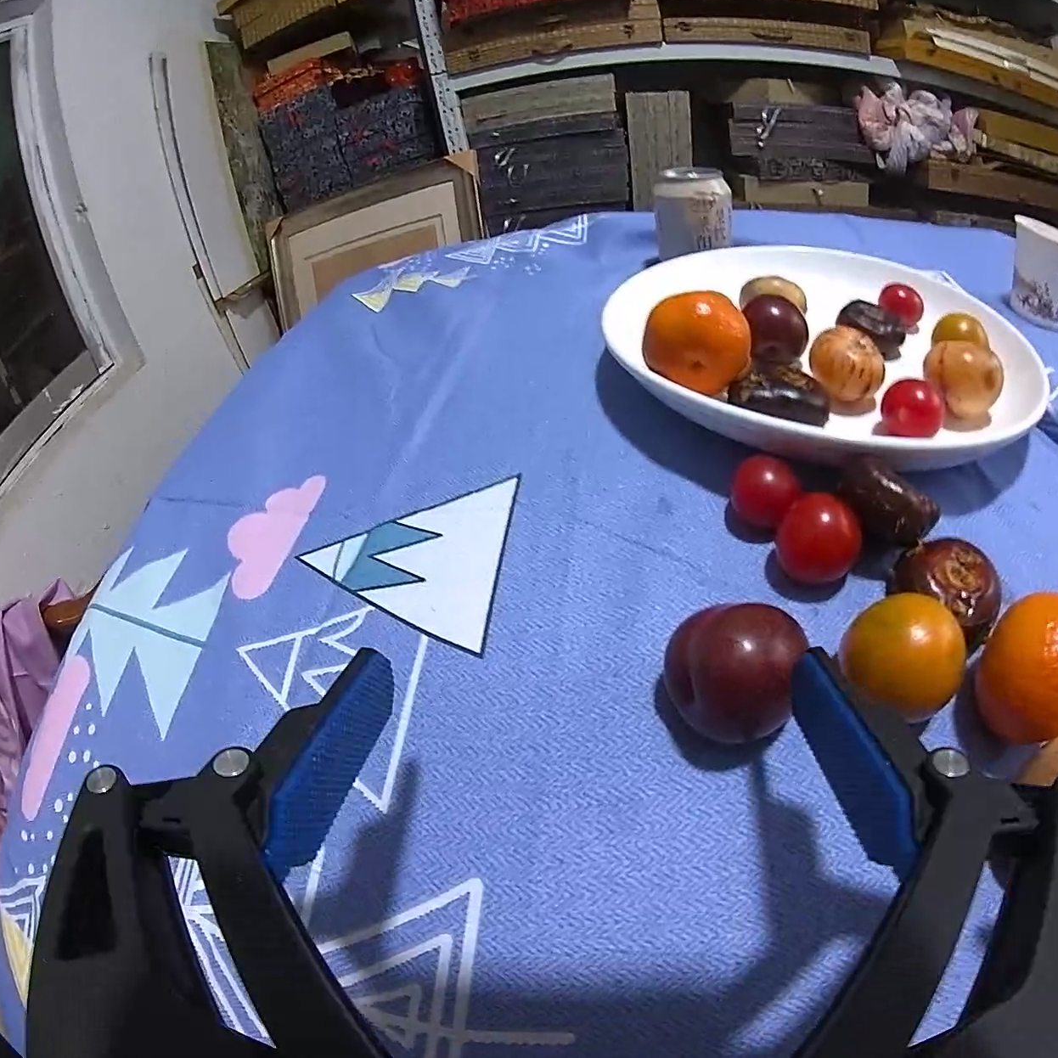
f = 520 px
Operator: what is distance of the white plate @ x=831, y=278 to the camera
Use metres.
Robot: I'd say 0.326 metres.
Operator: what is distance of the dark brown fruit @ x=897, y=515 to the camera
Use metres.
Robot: I'd say 0.151 metres.
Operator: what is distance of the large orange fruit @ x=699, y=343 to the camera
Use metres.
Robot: I'd say 0.200 metres.
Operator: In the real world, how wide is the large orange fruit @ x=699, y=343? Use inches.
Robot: Just about 1.8 inches.
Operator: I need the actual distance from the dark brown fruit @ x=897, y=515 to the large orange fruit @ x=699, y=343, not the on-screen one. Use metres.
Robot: Close to 0.102 metres.
